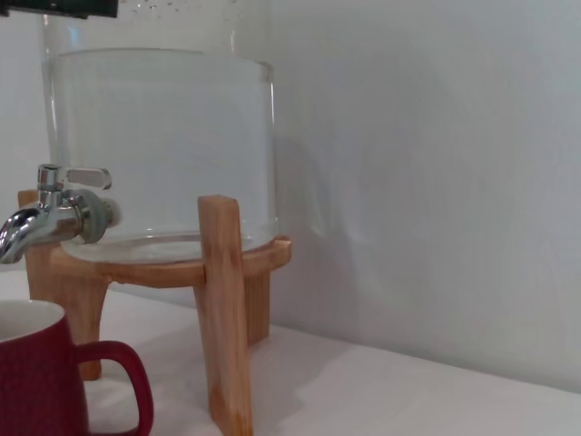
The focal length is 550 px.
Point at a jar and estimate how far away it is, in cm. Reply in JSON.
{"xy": [160, 88], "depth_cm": 32.7}
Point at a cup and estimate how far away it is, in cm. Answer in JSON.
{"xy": [43, 401], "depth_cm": 26.8}
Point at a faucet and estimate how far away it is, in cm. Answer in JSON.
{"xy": [64, 215], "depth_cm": 32.3}
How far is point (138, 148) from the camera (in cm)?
33.1
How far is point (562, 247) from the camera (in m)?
0.39
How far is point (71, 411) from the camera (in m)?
0.28
